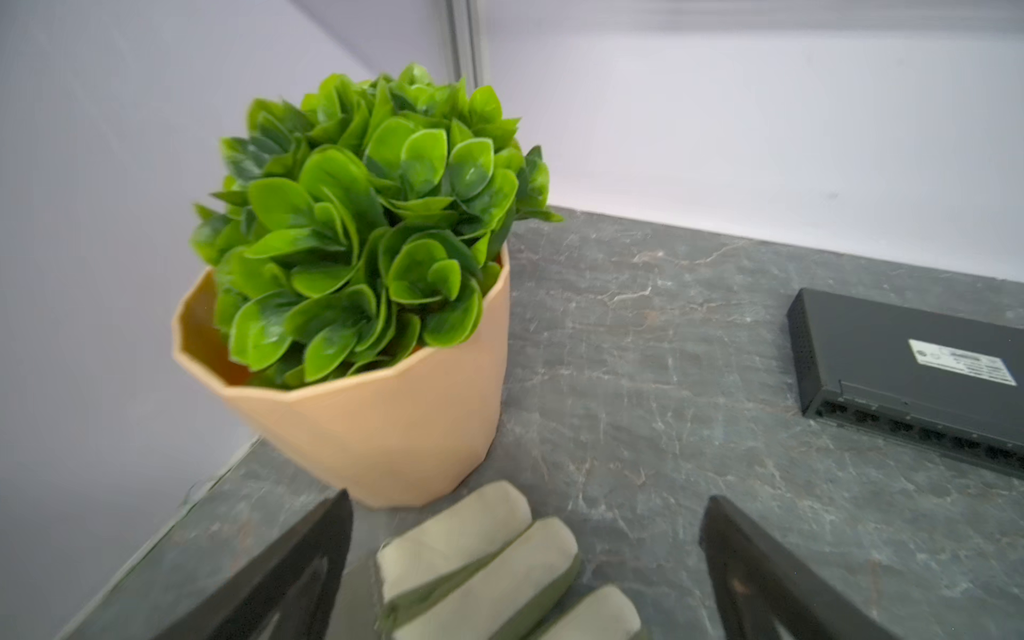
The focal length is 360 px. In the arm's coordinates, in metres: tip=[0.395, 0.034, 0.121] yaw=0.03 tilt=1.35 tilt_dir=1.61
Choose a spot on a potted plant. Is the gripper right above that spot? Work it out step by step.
Potted plant: at (366, 232)
Where the gripper would land: (522, 627)
Error right in the image ≈ -0.046 m
Error up in the image ≈ 0.064 m
Image right, in the arm's axes = (cos(yaw), sin(yaw)) = (cos(0.03), sin(0.03)) = (1.000, 0.030)
Image up, in the arm's axes = (-sin(yaw), cos(yaw)) = (-0.030, 1.000)
Move = error right × image right + error up × image up = -0.046 × (1.000, 0.030) + 0.064 × (-0.030, 1.000) = (-0.048, 0.063) m
New position = tip + move = (0.395, 0.034) + (-0.048, 0.063) = (0.347, 0.097) m
Length of the move = √((-0.048)² + 0.063²) = 0.079 m
Lined up (within 0.02 m)? 0.079 ≥ 0.02, so no
